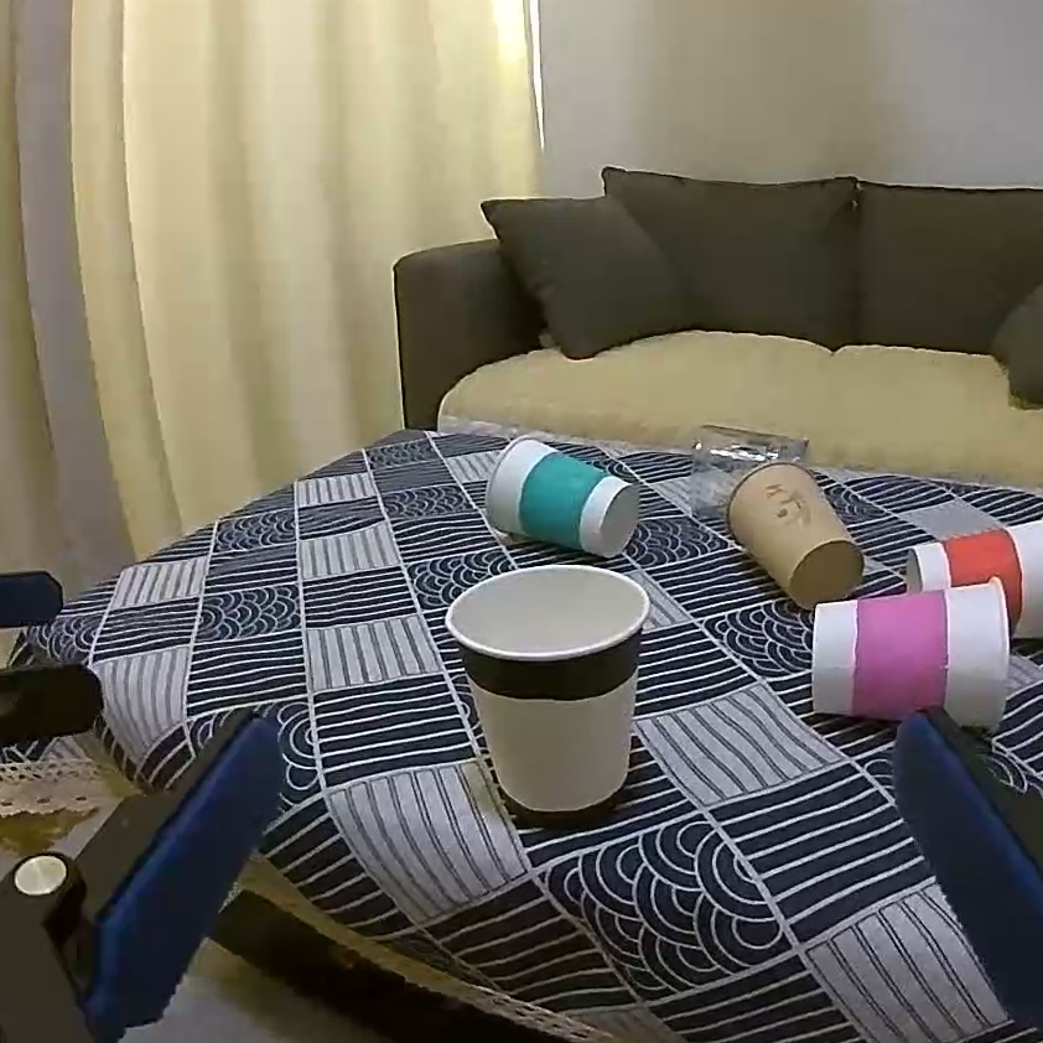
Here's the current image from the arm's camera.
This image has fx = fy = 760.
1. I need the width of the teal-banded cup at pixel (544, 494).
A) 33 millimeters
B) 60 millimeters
B)
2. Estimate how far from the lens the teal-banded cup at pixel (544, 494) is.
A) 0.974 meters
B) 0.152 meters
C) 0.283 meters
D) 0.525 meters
D)
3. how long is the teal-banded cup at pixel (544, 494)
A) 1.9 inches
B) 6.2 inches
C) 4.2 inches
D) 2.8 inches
C)
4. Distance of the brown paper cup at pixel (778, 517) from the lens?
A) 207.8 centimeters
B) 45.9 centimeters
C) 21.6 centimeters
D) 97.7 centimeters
B)
